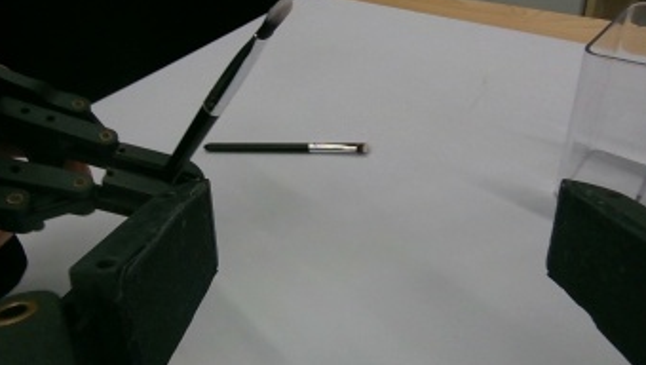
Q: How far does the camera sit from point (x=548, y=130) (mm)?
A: ~294 millimetres.
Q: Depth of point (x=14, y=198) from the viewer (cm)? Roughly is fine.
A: ~16 centimetres.
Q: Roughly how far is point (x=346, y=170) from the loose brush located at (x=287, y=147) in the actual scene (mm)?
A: ~58 millimetres.
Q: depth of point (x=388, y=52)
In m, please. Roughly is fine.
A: ~0.43 metres.
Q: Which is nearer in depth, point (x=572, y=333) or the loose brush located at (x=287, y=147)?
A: Point (x=572, y=333).
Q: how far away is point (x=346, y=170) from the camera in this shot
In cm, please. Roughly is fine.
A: ~31 centimetres.
